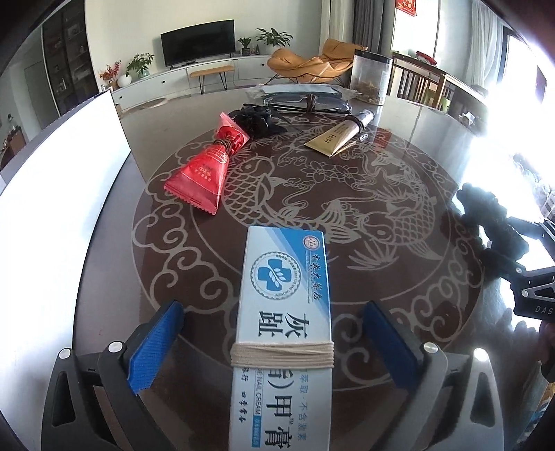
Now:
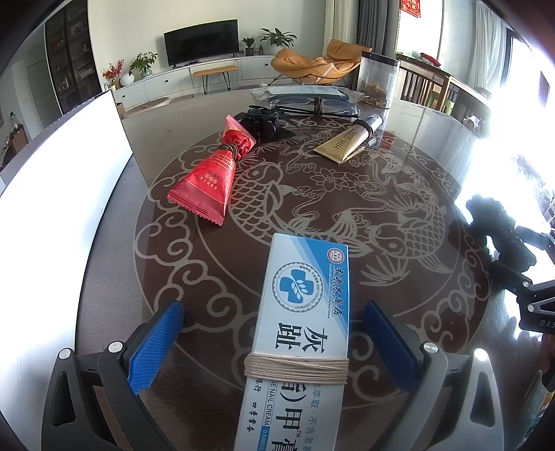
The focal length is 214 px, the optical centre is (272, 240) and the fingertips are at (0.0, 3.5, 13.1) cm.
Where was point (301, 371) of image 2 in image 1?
[286, 358]
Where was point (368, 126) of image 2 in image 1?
[359, 121]
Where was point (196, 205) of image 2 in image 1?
[191, 196]
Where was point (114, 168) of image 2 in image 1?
[112, 163]
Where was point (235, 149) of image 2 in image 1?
[228, 144]
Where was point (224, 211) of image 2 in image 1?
[217, 201]
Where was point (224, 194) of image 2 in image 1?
[217, 185]
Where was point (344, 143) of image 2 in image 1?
[335, 137]
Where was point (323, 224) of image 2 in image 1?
[312, 213]
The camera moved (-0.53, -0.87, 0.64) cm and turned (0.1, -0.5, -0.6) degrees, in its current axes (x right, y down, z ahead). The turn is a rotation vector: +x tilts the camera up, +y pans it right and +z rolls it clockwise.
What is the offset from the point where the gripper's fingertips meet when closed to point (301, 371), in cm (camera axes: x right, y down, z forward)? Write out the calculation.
In image 1: (286, 358)
Lens distortion: too large to triangulate
Estimated depth ≈ 7.2 cm
Right of the camera ≈ 1.1 cm
Down from the camera ≈ 5.1 cm
From the fingertips = (right, down, depth) − fingertips = (1.1, 5.1, 7.2) − (0.0, 3.5, 13.1) = (1.1, 1.6, -5.9) cm
Is that point where the fingertips would close? no
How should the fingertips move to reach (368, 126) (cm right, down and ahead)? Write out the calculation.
In image 1: (359, 121)
Lens distortion: too large to triangulate
Estimated depth ≈ 21.7 cm
Right of the camera ≈ 11.9 cm
Down from the camera ≈ -14.0 cm
From the fingertips = (right, down, depth) − fingertips = (11.9, -14.0, 21.7) − (0.0, 3.5, 13.1) = (11.9, -17.5, 8.6) cm
Is that point where the fingertips would close? no
